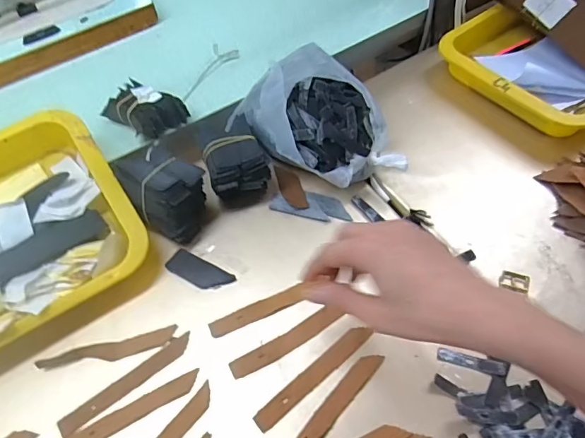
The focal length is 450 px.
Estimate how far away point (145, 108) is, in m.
0.49
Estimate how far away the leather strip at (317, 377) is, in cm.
38.7
